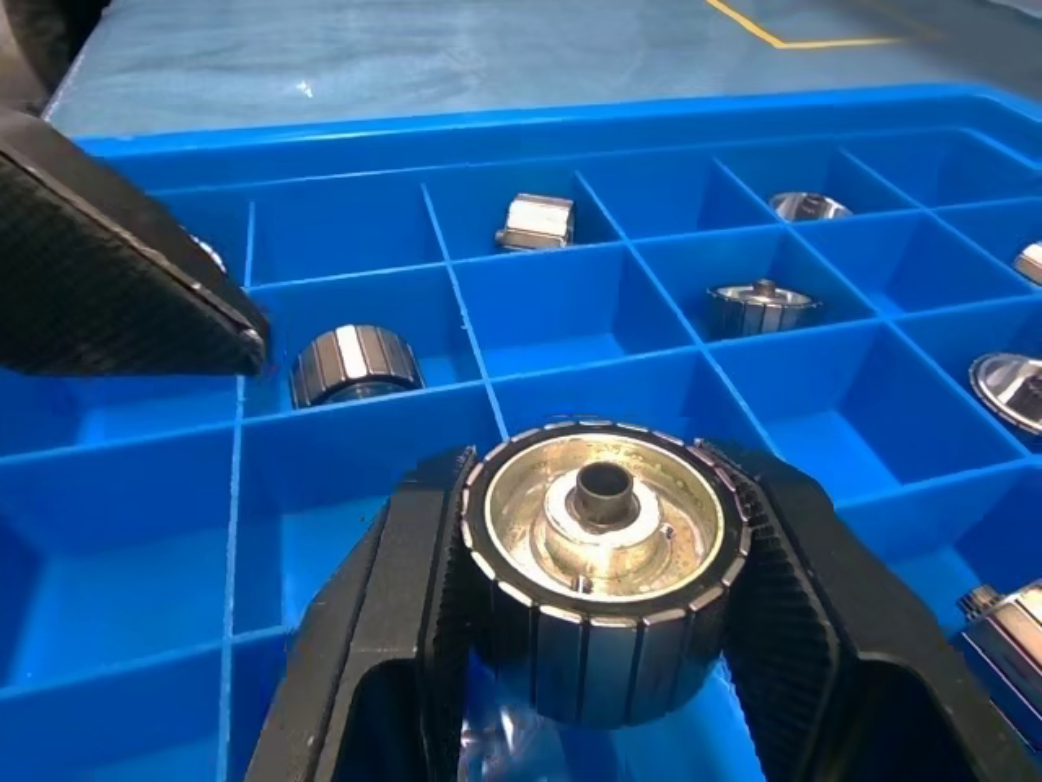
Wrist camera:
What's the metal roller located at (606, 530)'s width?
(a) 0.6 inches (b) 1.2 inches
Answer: (b)
